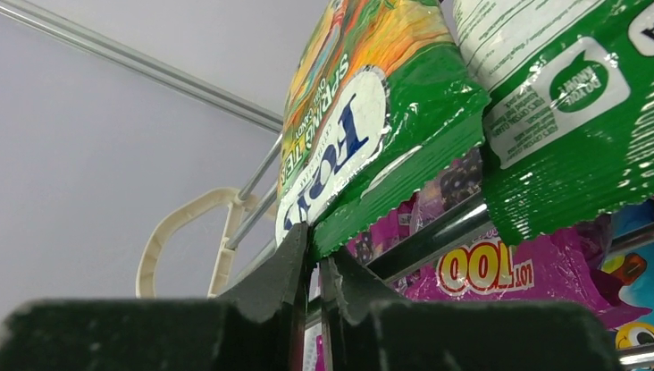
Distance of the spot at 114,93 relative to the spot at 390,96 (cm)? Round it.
75
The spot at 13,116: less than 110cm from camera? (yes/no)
Yes.
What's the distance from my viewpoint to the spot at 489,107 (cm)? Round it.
9
